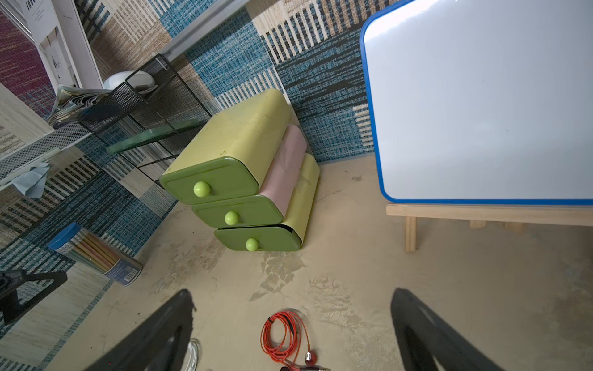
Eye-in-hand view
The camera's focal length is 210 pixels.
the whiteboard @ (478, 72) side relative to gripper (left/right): right
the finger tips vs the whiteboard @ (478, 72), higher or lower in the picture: lower
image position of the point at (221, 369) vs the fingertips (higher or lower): lower
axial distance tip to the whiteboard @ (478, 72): 16 centimetres
